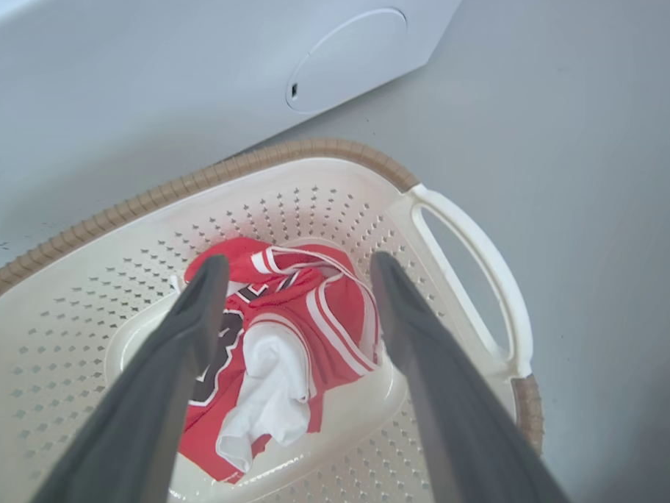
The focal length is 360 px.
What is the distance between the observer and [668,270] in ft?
1.250

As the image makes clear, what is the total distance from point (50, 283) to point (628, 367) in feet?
1.601

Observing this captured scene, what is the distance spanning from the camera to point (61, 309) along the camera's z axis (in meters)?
0.243

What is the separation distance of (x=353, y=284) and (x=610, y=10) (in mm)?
486

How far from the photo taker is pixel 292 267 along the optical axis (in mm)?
275

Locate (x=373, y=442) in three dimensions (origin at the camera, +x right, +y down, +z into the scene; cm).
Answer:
(3.1, 15.7, 30.5)

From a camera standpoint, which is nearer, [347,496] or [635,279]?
[347,496]

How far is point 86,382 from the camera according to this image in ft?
0.932

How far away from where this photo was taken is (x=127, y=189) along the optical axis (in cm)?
29.6

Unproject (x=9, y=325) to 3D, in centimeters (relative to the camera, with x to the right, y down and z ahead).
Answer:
(-20.6, 4.7, 21.1)

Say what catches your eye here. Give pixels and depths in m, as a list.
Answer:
- cream perforated plastic basket [134, 207]: 0.204 m

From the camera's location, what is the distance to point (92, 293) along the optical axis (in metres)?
0.254

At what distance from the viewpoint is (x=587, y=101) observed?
0.419 m

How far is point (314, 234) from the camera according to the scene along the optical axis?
12.14 inches

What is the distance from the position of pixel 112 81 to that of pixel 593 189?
44.7 cm

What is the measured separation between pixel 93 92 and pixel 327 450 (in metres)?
0.315

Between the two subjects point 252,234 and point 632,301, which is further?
point 632,301

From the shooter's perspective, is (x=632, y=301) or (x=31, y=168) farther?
(x=632, y=301)
